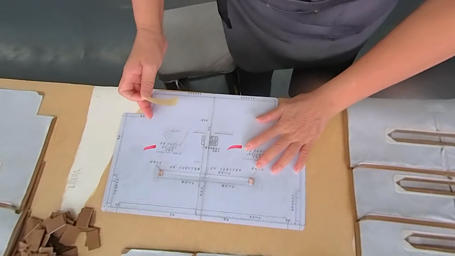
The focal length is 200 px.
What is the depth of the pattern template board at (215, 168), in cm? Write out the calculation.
Edge pixels: (113, 154), (305, 172)
Real span ≈ 37.7 cm
Span in the image = sqrt((305 - 113)^2 + (172 - 154)^2) = 193 px
Depth = focal length * real span / span in the image = 200 * 37.7 / 193 = 39.1 cm
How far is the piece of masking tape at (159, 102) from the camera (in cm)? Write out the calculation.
Edge pixels: (144, 99), (178, 98)
Real span ≈ 6.2 cm
Span in the image = sqrt((178 - 144)^2 + (99 - 98)^2) = 34 px
Depth = focal length * real span / span in the image = 200 * 6.2 / 34 = 36.5 cm
